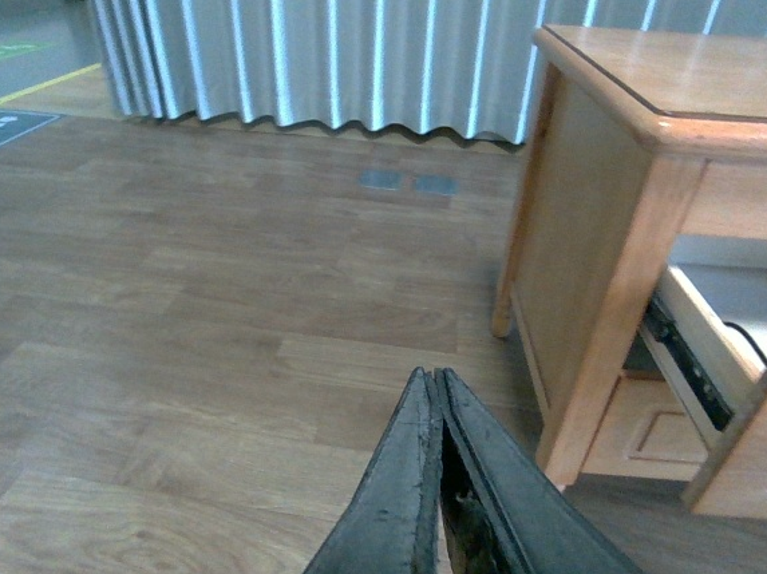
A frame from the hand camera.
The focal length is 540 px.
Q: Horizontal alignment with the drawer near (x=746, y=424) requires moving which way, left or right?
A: right
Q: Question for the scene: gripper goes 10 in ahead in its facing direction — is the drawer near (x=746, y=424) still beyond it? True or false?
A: false
